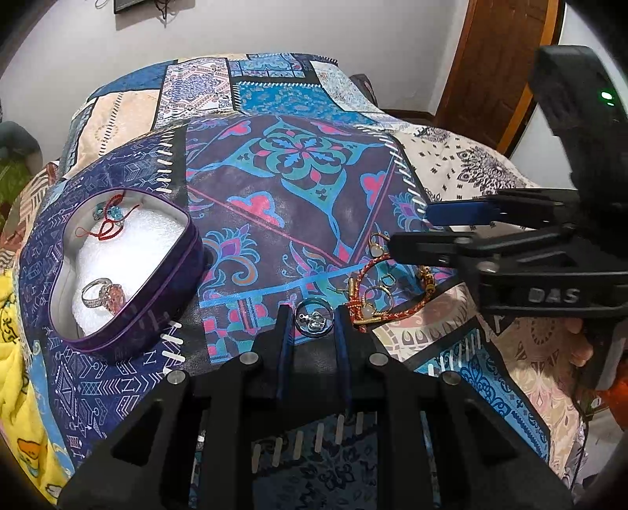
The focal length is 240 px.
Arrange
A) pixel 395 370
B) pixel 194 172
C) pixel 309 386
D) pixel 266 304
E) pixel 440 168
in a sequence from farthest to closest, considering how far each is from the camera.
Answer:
pixel 440 168 → pixel 194 172 → pixel 266 304 → pixel 309 386 → pixel 395 370

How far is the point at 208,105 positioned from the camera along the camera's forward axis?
0.382 metres

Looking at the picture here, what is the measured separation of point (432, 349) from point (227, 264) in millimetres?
123

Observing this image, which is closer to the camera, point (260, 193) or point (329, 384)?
point (329, 384)

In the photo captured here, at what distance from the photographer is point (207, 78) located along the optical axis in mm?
413

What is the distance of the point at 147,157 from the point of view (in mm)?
151

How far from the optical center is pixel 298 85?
1.559ft

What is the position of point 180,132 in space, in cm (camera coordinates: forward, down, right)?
(17.3, -10.9, -12.1)

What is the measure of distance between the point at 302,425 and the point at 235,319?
6.1 cm

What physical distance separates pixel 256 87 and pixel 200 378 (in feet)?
1.827

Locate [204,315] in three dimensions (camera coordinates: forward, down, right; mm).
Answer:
(111, 32, -56)

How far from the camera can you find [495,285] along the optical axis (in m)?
0.063

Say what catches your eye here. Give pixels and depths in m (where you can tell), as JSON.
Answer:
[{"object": "small clear pendant", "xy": [314, 323]}, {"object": "red-and-gold bracelet", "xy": [400, 314]}, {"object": "purple heart-shaped box", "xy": [130, 275], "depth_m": 0.092}, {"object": "yellow blanket", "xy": [16, 377]}, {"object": "red cord bracelet", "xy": [108, 220]}, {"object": "wooden door", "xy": [495, 67]}]

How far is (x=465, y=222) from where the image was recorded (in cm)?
13.9

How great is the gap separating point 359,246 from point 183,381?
0.128m

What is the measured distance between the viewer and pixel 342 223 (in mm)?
160

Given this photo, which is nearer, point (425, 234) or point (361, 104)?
point (425, 234)

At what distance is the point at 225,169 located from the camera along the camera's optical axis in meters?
0.158
